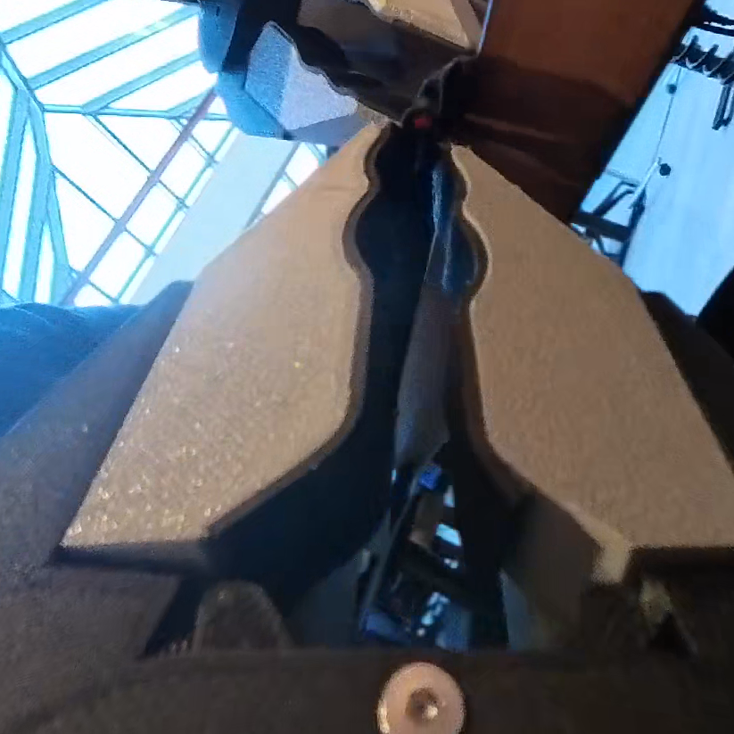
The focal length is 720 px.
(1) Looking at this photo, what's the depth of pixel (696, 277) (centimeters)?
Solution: 206.2 centimeters
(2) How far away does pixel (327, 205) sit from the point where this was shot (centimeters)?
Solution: 10.9 centimeters
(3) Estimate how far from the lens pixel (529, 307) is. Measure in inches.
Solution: 3.6 inches
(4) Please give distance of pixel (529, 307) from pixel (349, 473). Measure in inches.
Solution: 1.3 inches
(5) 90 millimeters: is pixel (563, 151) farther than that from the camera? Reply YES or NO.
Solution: YES
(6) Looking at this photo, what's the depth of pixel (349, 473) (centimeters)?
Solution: 7.6 centimeters
